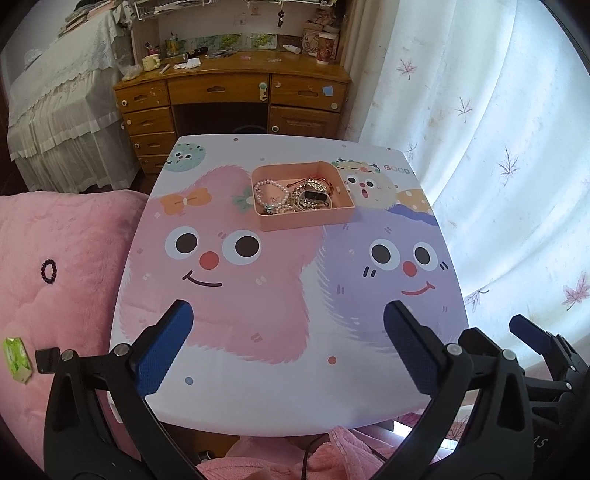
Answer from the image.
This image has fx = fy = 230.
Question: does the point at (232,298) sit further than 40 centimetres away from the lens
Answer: No.

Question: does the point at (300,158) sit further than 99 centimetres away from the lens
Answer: No.

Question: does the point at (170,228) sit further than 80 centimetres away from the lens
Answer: No.

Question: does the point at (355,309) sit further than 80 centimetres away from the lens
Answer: No.

